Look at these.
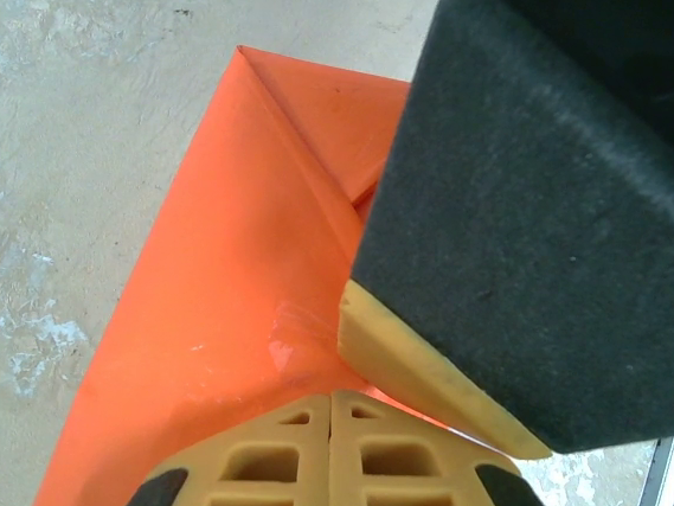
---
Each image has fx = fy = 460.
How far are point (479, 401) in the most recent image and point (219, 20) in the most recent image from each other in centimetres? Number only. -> 31.3
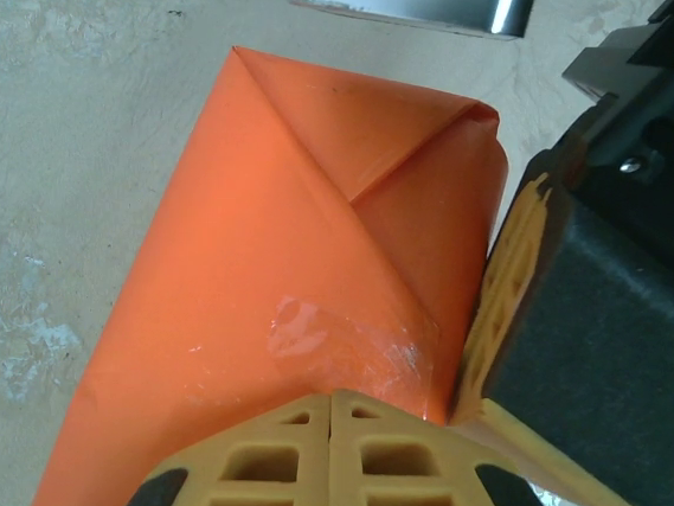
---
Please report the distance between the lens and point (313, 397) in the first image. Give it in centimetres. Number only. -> 8.8
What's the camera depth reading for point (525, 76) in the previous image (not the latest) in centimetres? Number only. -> 4.2
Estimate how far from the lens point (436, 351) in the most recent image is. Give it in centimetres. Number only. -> 10.3
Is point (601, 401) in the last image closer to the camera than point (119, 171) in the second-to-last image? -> Yes
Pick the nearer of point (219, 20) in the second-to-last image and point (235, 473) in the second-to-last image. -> point (235, 473) in the second-to-last image
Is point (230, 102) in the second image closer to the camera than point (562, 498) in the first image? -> Yes
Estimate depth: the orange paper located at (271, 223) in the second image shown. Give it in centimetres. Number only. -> 10.2
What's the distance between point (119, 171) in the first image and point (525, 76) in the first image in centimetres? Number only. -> 26.8
